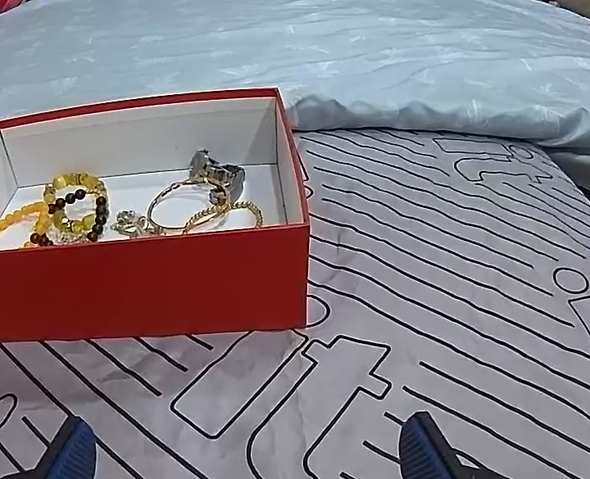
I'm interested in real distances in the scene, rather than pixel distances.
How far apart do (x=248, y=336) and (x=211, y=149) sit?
0.607ft

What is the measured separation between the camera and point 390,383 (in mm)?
240

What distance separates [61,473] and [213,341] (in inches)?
6.69

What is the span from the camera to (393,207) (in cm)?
35.7

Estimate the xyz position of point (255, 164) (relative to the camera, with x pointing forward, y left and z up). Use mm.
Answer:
(404, 31, 61)

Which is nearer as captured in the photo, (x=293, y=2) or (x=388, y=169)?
(x=388, y=169)

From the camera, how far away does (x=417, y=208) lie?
357 mm

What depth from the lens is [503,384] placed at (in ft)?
0.776

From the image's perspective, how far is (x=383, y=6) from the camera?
0.738m

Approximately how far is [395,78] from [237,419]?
0.383 meters

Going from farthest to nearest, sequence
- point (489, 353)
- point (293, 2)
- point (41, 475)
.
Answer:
point (293, 2), point (489, 353), point (41, 475)

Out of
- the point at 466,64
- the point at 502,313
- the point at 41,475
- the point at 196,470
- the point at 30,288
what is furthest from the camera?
the point at 466,64

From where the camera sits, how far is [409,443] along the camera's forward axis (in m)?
0.108

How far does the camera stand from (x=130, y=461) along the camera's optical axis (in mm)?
202

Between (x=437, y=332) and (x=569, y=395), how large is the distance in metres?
0.081

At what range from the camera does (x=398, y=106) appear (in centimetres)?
44.2

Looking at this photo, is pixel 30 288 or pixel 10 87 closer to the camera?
pixel 30 288

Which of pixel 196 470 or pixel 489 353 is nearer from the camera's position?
pixel 196 470

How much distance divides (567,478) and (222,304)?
0.624 feet

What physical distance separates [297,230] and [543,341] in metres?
0.155

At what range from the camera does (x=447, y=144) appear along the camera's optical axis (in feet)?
1.444

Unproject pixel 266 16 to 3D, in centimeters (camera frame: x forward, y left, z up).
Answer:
(66.9, 3.4, 31.5)

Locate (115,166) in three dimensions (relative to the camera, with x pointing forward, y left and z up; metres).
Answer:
(0.390, 0.143, 0.061)
